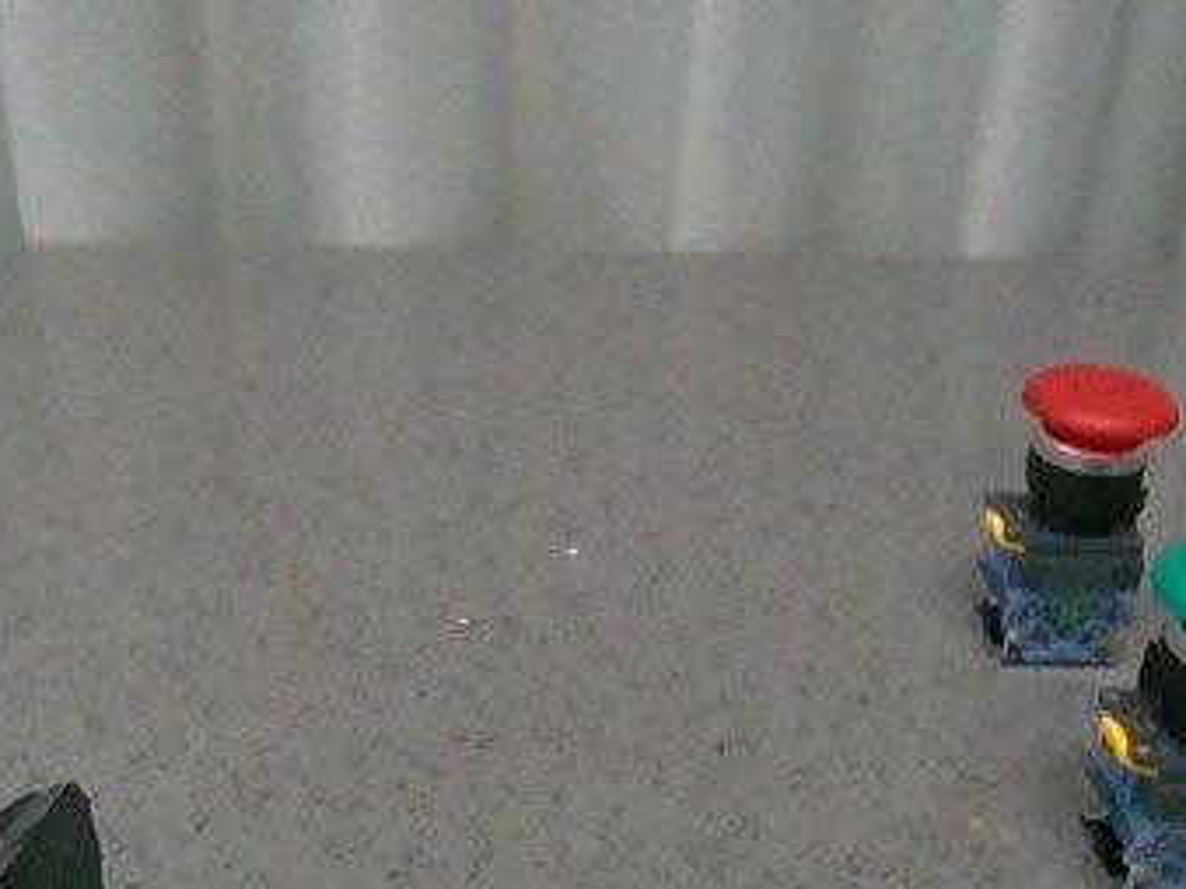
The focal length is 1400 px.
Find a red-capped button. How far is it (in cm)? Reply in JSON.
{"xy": [1100, 407], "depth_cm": 34.9}
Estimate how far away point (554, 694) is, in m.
0.368
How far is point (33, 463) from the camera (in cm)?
48.2
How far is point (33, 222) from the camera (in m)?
0.671
